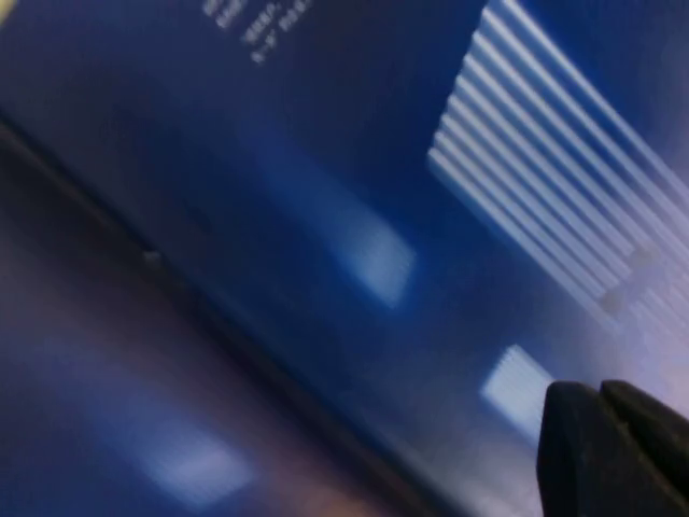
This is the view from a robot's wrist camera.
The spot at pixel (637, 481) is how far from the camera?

3.1 in.

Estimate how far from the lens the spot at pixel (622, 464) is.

3.3 in.

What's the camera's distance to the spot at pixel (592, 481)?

3.1 in.

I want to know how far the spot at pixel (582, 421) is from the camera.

3.7 in.

